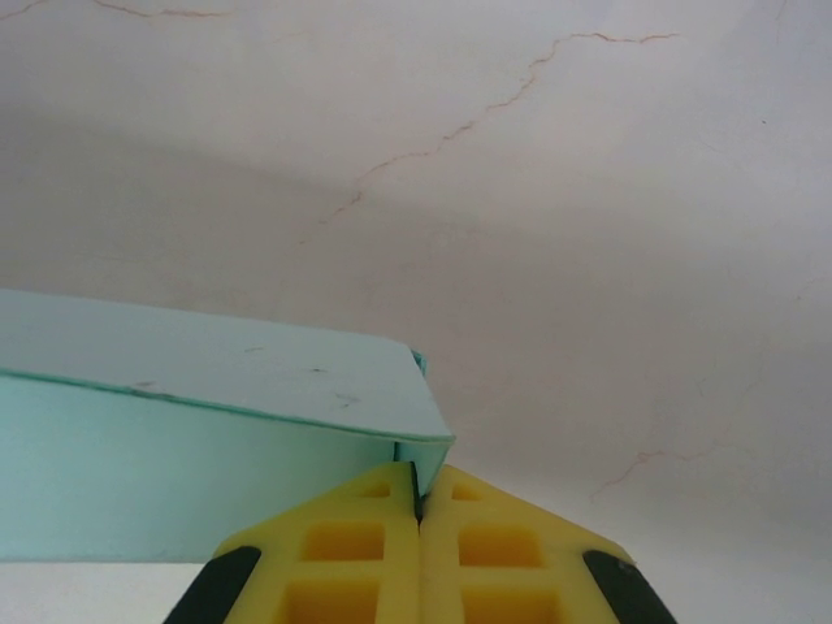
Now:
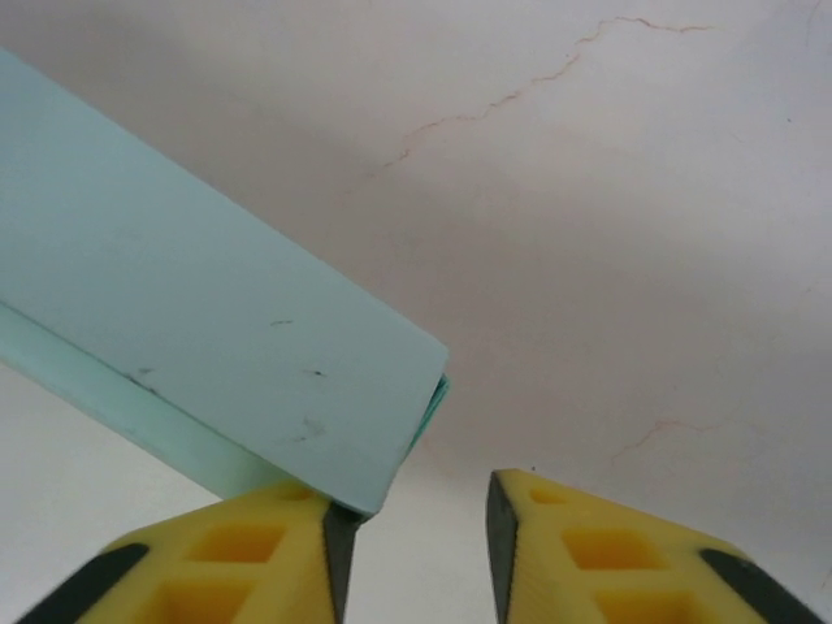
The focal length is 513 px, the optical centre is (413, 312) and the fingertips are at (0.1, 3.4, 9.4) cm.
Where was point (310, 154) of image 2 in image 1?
[260, 205]
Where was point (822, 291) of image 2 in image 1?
[815, 295]
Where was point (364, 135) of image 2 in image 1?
[315, 182]
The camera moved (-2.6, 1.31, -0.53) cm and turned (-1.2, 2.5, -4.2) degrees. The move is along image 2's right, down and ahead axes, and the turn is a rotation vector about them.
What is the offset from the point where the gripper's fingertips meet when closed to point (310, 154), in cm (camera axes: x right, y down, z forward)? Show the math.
In image 1: (260, 205)
Lens distortion: small
With the camera's turn undone = (260, 205) rotated by (1.2, -2.5, 4.2) degrees = (243, 180)
Shift in x = 243 - 310 = -67 px
Pixels from centre = 243 - 413 = -170 px
Depth = (focal length * move right - pixels from centre * move ahead) / shift = (513 * (-2.6) - (-170) * (-0.53)) / (-67) = (-1333.8 - 90.1) / (-67) = -1423.9 / (-67) = 21.3 cm
Right of the camera = (x - centre x) * depth / focal length = (310 - 413) * 21.3 / 513 = -4.3 cm
Down from the camera = (y - centre y) * depth / focal length = (154 - 312) * 21.3 / 513 = -6.6 cm
Offset = (right, down, depth) - fingertips = (-4.3, -6.6, 21.3) - (0.1, 3.4, 9.4) = (-4.4, -10.0, 11.9) cm
Between the fingers? no
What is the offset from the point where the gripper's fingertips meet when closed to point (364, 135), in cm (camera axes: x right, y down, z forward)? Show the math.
In image 1: (315, 182)
Lens distortion: small
With the camera's turn undone = (315, 182) rotated by (1.2, -2.5, 4.2) degrees = (301, 162)
Shift in x = 301 - 364 = -63 px
Pixels from centre = 301 - 413 = -112 px
Depth = (focal length * move right - pixels from centre * move ahead) / shift = (513 * (-2.6) - (-112) * (-0.53)) / (-63) = (-1333.8 - 59.36) / (-63) = -1393.16 / (-63) = 22.1 cm
Right of the camera = (x - centre x) * depth / focal length = (364 - 413) * 22.1 / 513 = -2.1 cm
Down from the camera = (y - centre y) * depth / focal length = (135 - 312) * 22.1 / 513 = -7.6 cm
Offset = (right, down, depth) - fingertips = (-2.1, -7.6, 22.1) - (0.1, 3.4, 9.4) = (-2.2, -11.0, 12.7) cm
Between the fingers? no
